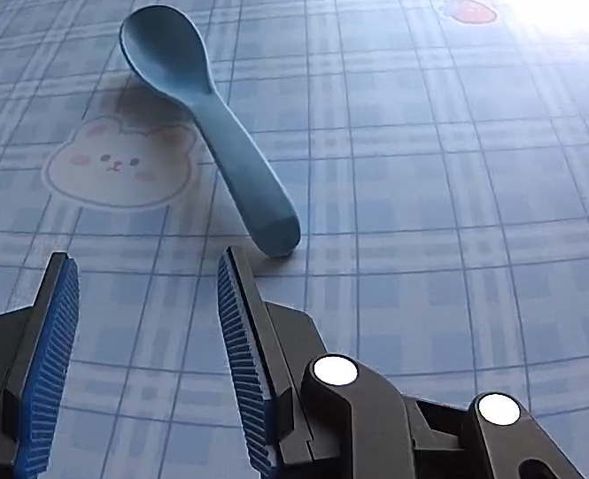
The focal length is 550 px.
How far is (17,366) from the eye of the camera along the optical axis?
76 mm

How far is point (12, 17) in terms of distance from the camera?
29.8 cm

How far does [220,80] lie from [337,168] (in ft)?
0.249

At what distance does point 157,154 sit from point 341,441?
16.3cm

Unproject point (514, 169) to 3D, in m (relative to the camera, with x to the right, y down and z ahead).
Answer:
(0.083, -0.022, 0.193)

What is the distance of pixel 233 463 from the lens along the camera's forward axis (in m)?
0.141

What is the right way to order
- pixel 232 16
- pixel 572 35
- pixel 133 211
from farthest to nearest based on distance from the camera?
pixel 232 16 > pixel 572 35 > pixel 133 211

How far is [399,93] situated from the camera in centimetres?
22.2

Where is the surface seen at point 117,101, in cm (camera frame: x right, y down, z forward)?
(-8.0, -6.3, 23.4)

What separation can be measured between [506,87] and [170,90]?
145 millimetres

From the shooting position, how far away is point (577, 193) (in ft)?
0.602

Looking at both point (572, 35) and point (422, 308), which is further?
point (572, 35)

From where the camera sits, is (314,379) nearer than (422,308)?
Yes

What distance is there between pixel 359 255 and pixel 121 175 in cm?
9.7

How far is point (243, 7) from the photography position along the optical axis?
0.894 ft

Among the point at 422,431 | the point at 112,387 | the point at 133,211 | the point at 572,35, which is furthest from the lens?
the point at 572,35

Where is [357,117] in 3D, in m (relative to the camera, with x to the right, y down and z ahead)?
(0.026, -0.047, 0.216)

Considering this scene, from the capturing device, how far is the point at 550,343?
153 millimetres

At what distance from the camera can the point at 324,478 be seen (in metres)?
0.075

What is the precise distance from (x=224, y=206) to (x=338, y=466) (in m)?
0.133

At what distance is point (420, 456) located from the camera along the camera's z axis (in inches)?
3.07

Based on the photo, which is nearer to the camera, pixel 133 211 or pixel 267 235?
pixel 267 235

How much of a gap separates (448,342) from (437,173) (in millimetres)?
65
